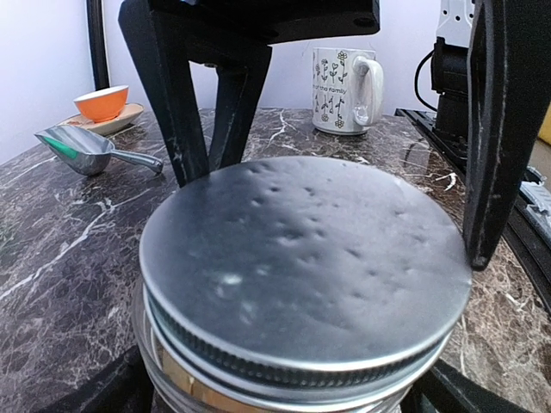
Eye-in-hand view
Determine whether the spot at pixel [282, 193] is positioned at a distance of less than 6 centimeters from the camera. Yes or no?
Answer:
No
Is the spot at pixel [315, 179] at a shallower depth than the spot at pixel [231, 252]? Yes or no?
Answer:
No
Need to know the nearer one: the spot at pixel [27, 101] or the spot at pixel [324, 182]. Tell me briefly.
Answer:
The spot at pixel [324, 182], by the look of it.
